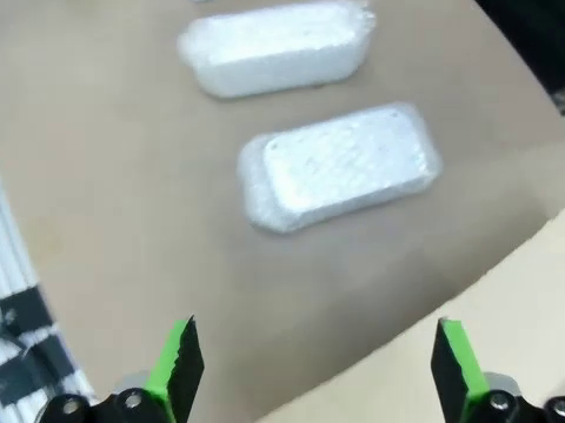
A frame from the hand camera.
What depth would a depth sensor at the camera report for point column 539, row 189? Tell me briefly. Close to 405 mm.
What depth would a depth sensor at the camera report for point column 474, row 118? Tell me briefly. Close to 419 mm.
What depth would a depth sensor at the camera report for point column 244, row 98? Tell me briefly. Close to 421 mm.
What depth would a depth sensor at the camera report for point column 32, row 33? Tell me briefly. Close to 442 mm.
What depth would a depth sensor at the camera report for point column 540, row 72? Tell me briefly. Close to 560 mm.
